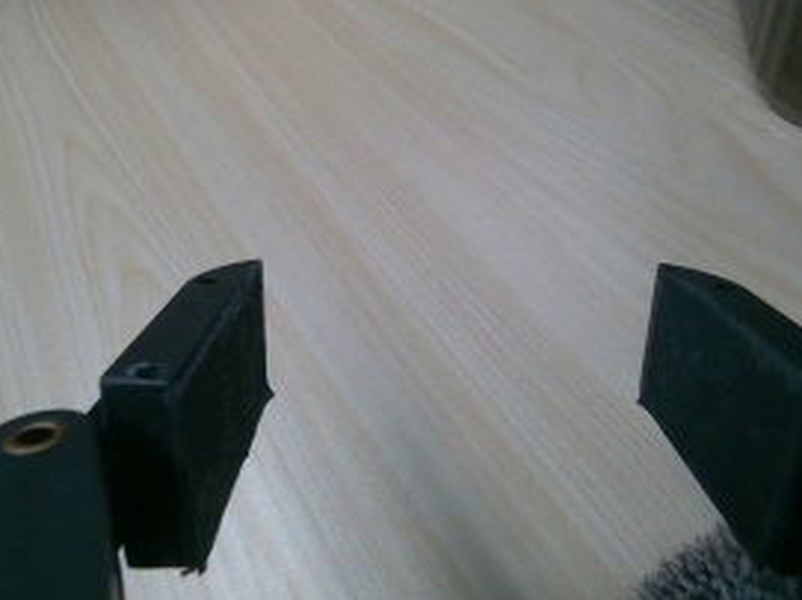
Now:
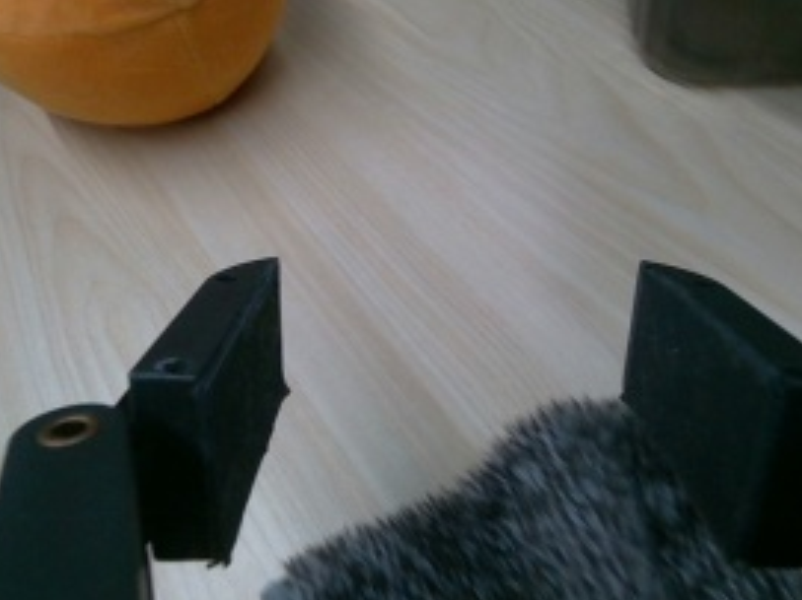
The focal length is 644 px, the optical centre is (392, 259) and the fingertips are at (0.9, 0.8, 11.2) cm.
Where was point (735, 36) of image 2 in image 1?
out of view
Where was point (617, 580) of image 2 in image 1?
out of view
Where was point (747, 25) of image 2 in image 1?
out of view
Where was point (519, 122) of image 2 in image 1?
[629, 172]
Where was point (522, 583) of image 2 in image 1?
out of view
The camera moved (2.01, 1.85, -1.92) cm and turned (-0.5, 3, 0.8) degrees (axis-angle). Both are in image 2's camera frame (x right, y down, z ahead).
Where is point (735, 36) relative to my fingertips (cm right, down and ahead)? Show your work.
Same point in image 1: out of view, so can't triangulate
Depth ≈ 21.1 cm
Right of the camera ≈ 11.4 cm
Down from the camera ≈ -7.4 cm
Offset = (right, down, depth) − fingertips = (11.4, -7.4, 21.1) − (0.9, 0.8, 11.2) = (10.5, -8.2, 9.9) cm
Is that point where the fingertips would close? no
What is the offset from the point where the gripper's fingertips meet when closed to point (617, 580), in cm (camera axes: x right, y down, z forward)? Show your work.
Same point in image 1: out of view, so can't triangulate
Depth ≈ 11.8 cm
Right of the camera = (x − centre x) × depth ÷ focal length = (617 − 392) × 11.8 ÷ 644 = 4.1 cm
Down from the camera = (y − centre y) × depth ÷ focal length = (580 − 259) × 11.8 ÷ 644 = 5.9 cm
Offset = (right, down, depth) − fingertips = (4.1, 5.9, 11.8) − (0.9, 0.8, 11.2) = (3.2, 5.1, 0.6) cm
Is that point where the fingertips would close? no
